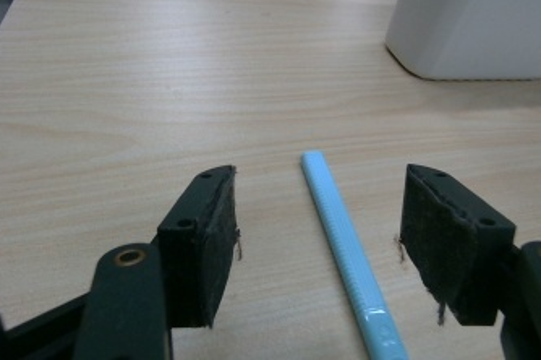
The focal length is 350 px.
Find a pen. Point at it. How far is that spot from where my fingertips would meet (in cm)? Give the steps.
Where the fingertips would meet: at (323, 188), depth ≈ 11.4 cm
Pen: at (344, 245), depth ≈ 14.2 cm
Forward = object depth - fingertip depth = 14.2 - 11.4 = 2.8 cm
Right of the fingertips ≈ 1.1 cm
Down from the fingertips ≈ 2.5 cm
Total distance = √(forward² + right² + down²) = √(2.8² + 1.1² + 2.5²) = 3.9 cm
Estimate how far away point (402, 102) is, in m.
0.249
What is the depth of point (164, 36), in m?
0.249
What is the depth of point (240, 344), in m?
0.113
